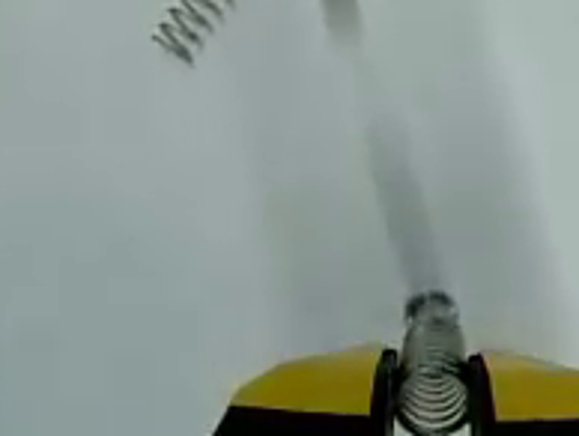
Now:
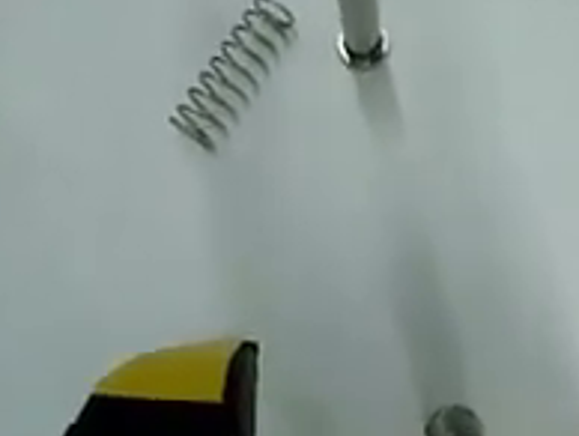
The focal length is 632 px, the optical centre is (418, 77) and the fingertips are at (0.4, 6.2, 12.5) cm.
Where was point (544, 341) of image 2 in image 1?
[510, 251]
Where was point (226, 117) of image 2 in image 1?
[203, 31]
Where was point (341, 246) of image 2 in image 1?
[313, 152]
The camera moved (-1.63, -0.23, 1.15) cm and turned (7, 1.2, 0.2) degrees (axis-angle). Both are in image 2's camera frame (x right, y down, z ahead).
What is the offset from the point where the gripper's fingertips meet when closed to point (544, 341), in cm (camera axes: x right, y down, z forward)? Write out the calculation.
Match in image 1: (510, 251)
Lens distortion: too large to triangulate
Depth ≈ 18.0 cm
Right of the camera ≈ 3.9 cm
Down from the camera ≈ 8.1 cm
From the fingertips = (right, down, depth) − fingertips = (3.9, 8.1, 18.0) − (0.4, 6.2, 12.5) = (3.5, 1.9, 5.5) cm
Is that point where the fingertips would close? no
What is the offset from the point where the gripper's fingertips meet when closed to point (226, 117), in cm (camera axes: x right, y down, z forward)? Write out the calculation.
Match in image 1: (203, 31)
Lens distortion: small
Without the rotation = (203, 31) rotated by (-7, -1.2, -0.2) degrees = (188, 109)
Parallax in x = 188 − 226 = -38 px
Pixels from centre = 188 − 418 = -230 px
Depth = (focal length × move right − pixels from centre × move ahead) ÷ parallax = (632 × (-1.63) − (-230) × 1.15) ÷ (-38) = (-1030.16 − (-264.5)) ÷ (-38) = -765.66 ÷ (-38) = 20.1 cm
Right of the camera ≈ -6.4 cm
Down from the camera ≈ 1.3 cm
From the fingertips = (right, down, depth) − fingertips = (-6.4, 1.3, 20.1) − (0.4, 6.2, 12.5) = (-6.8, -4.9, 7.6) cm
Is that point where the fingertips would close? no
